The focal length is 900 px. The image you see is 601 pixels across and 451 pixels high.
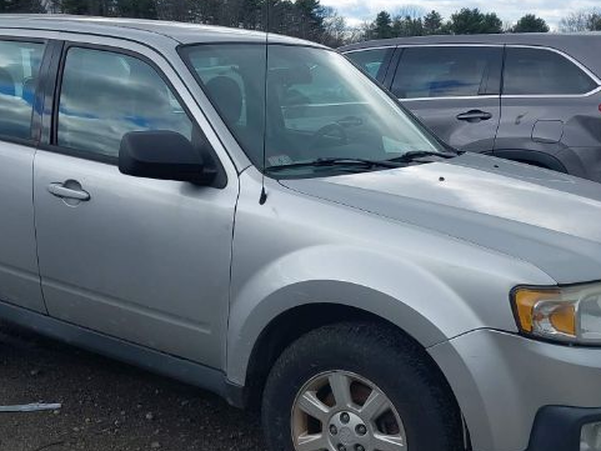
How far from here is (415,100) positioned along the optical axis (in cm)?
771

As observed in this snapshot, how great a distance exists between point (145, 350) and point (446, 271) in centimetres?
152

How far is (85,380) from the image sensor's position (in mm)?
4861

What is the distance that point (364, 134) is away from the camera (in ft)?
14.0

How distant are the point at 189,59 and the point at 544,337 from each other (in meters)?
1.95

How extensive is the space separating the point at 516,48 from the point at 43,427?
4.92 m

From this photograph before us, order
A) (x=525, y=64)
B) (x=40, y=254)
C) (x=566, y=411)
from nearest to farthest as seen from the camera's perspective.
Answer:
(x=566, y=411)
(x=40, y=254)
(x=525, y=64)

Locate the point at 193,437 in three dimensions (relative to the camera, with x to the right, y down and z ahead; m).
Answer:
(-0.51, 1.00, 4.20)

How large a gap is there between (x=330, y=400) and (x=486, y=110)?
442 cm

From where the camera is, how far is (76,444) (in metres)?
4.10

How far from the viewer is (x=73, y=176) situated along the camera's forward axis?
401cm

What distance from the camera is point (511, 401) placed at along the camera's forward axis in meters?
2.89

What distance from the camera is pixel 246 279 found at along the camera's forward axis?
3.43 meters

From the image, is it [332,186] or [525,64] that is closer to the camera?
[332,186]

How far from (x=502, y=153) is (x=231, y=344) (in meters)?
4.08

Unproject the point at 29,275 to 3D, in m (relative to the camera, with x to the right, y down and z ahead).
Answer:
(-1.29, 0.24, 4.26)

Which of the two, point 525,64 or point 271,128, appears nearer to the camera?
point 271,128

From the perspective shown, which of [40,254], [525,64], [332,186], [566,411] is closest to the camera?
[566,411]

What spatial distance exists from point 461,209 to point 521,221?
22 cm

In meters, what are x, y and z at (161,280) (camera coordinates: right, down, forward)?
(-0.57, 0.23, 3.71)

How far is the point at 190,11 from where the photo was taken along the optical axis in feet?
19.0

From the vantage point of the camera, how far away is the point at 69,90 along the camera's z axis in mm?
4203

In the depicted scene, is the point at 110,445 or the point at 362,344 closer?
the point at 362,344
